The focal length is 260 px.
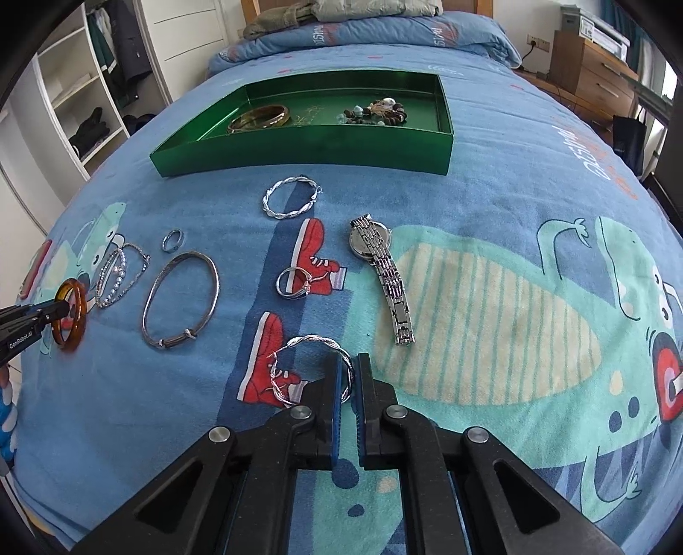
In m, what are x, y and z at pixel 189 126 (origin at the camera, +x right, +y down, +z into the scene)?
(-0.200, -0.207, 0.238)

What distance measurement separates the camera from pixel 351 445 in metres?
0.099

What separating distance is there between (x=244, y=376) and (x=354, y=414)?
0.182 ft

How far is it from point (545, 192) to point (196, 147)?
12.06 inches

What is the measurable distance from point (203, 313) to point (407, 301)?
0.114 meters

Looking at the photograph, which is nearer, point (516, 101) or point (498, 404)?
point (498, 404)

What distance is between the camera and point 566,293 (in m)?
0.115

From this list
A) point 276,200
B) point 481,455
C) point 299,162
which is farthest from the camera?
point 299,162

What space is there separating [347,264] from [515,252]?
10.0 centimetres

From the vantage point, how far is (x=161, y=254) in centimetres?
16.8

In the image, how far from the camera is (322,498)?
3.47 inches

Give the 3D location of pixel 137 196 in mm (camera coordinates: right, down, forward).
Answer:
(-255, -115, 227)

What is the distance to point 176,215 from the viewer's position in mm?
187

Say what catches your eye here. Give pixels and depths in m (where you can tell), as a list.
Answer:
- steel watch [382,273]: 0.135 m
- green tray [299,150]: 0.180 m
- twisted silver hoop [311,342]
- plain silver bangle [182,299]
- gold bangle [258,118]
- small ring [171,238]

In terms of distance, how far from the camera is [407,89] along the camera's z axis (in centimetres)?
27.5

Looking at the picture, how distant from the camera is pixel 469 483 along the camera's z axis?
0.049m

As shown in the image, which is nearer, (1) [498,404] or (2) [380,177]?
(1) [498,404]

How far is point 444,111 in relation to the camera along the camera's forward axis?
0.181 metres
